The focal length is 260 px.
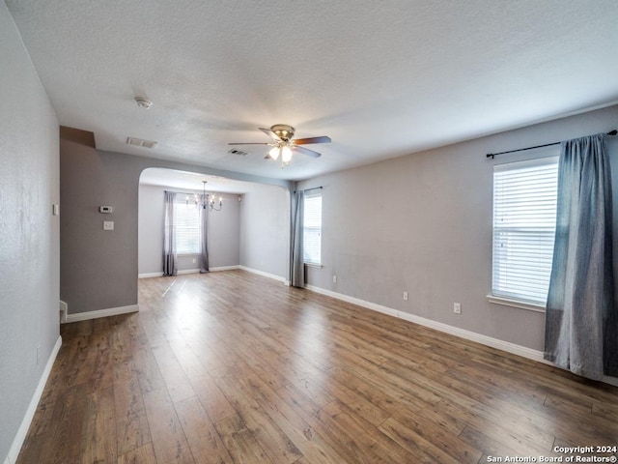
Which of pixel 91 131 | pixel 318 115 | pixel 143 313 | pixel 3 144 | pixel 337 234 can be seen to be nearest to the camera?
pixel 3 144

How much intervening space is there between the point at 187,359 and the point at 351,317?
7.92 feet

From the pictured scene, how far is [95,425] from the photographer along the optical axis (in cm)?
182

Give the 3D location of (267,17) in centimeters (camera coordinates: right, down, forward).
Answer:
(-23, -122, 147)

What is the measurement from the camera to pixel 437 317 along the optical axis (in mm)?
3688

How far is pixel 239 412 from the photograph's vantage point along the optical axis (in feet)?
6.50

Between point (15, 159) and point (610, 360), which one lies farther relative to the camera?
point (610, 360)

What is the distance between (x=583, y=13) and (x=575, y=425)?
2702mm

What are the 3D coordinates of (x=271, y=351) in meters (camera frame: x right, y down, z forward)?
(-0.43, 1.38, 2.99)

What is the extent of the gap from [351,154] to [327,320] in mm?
2628

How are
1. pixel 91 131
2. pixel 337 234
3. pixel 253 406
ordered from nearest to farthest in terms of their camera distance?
pixel 253 406
pixel 91 131
pixel 337 234

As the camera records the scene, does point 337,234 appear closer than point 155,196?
Yes

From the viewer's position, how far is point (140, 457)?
1.57 m

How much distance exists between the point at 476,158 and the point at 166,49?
3.51 m

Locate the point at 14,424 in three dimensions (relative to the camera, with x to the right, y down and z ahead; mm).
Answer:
(-1793, 1175, 1569)

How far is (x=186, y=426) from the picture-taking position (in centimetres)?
182

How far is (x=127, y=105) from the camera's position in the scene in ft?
8.38

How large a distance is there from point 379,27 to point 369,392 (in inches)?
106

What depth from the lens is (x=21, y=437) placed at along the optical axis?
1656 mm

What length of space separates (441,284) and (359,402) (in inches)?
87.8

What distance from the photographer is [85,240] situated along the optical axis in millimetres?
3912

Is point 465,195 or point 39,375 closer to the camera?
point 39,375

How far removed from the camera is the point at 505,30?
1.55 metres
